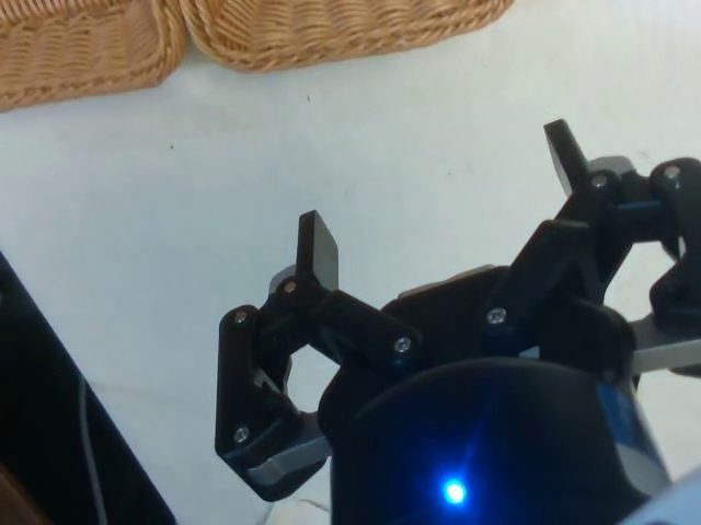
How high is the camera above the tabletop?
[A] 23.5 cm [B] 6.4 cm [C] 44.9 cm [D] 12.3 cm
[C]
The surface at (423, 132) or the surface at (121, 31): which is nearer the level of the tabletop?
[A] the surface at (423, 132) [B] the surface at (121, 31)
[A]
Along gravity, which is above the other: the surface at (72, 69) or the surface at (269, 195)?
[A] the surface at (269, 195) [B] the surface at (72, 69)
[B]
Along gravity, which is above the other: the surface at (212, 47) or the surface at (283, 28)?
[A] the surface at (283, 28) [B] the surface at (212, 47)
[B]
